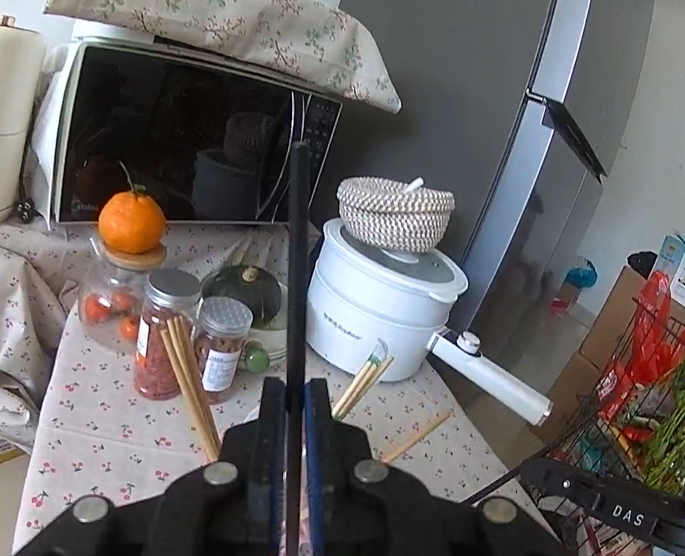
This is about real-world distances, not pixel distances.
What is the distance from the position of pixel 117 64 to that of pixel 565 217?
3.266ft

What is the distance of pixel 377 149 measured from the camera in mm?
869

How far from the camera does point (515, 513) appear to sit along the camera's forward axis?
6.5cm

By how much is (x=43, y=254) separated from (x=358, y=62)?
57.7cm

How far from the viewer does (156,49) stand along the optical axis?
17.25 inches

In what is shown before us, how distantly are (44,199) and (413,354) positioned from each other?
587 mm

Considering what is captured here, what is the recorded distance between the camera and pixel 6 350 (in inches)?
17.59

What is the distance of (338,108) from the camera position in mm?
692

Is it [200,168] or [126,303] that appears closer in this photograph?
[126,303]

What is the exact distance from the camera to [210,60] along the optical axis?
1.629ft

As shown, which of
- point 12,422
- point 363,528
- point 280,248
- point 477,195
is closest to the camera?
point 363,528

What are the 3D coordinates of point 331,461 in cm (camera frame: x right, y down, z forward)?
(-0.2, 3.8, 8.1)

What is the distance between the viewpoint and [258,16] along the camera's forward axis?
48.1 cm

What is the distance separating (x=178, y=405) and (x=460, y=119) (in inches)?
26.70

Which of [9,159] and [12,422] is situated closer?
[9,159]

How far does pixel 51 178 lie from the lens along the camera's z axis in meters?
0.437

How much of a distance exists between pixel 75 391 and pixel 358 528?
0.440 meters

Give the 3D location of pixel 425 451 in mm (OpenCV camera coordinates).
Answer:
(115, 231, 520)

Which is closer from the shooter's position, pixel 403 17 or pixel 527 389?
pixel 527 389

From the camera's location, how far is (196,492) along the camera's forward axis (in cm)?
6.9

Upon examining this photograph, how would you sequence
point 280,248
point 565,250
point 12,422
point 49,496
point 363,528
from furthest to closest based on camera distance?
1. point 565,250
2. point 280,248
3. point 12,422
4. point 49,496
5. point 363,528

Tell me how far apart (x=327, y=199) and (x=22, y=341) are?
0.665 meters

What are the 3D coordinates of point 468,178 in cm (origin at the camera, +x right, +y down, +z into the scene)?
(23.6, -18.4, 73.7)
